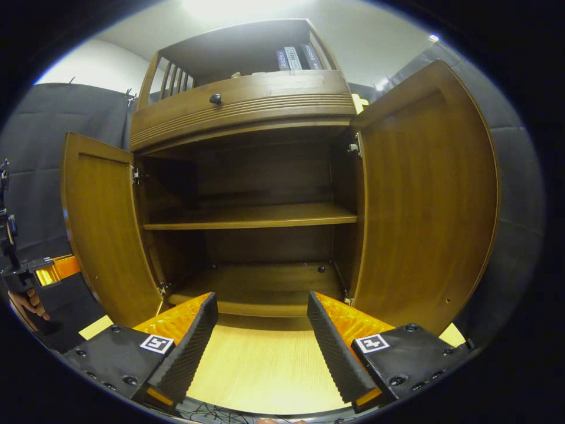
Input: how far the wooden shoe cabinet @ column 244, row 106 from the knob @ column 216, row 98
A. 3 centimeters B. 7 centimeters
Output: B. 7 centimeters
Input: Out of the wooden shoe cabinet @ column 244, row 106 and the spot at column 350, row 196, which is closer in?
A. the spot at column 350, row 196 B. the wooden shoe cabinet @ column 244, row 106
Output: B. the wooden shoe cabinet @ column 244, row 106
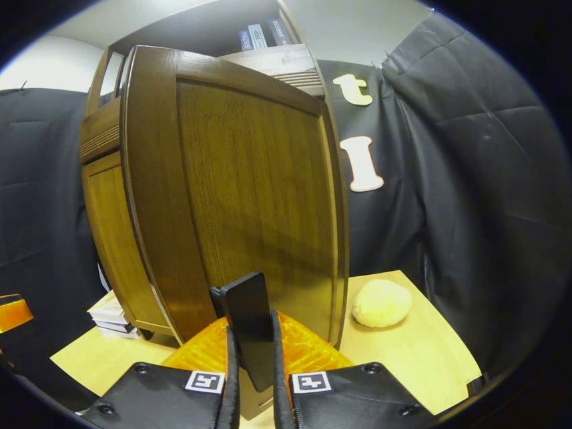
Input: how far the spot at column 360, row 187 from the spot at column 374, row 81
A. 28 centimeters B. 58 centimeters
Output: B. 58 centimeters
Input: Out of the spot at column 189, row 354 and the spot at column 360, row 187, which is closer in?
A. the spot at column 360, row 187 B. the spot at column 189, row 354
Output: B. the spot at column 189, row 354
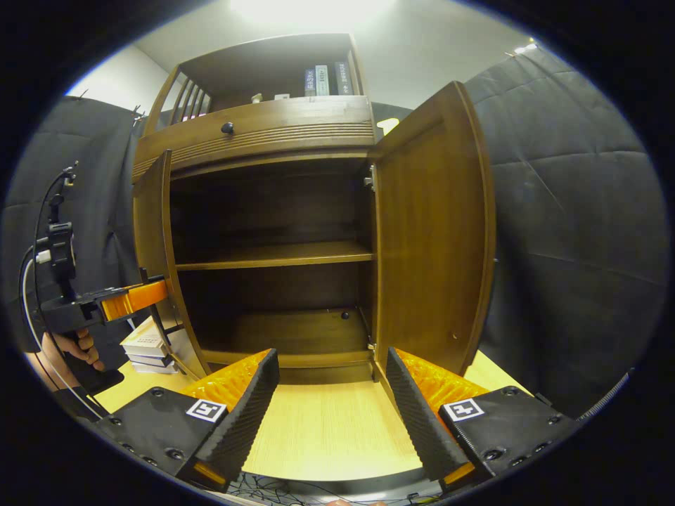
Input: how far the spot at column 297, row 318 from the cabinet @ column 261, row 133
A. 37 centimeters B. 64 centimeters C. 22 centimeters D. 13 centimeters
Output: B. 64 centimeters
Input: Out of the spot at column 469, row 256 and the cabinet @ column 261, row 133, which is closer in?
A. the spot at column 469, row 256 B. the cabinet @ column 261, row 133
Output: A. the spot at column 469, row 256
